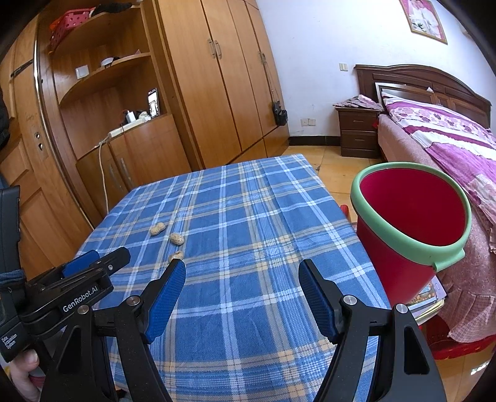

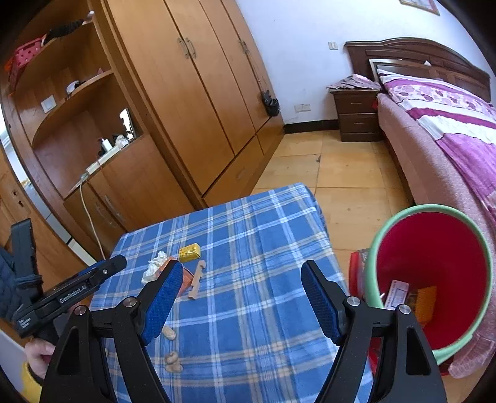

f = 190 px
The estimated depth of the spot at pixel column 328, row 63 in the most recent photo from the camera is 134 centimetres.
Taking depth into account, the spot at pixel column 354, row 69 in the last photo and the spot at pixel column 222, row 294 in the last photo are 213 centimetres apart.
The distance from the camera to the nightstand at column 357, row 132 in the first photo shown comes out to 151 centimetres.
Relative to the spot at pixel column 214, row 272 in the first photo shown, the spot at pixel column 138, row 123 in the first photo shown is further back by 52 centimetres.
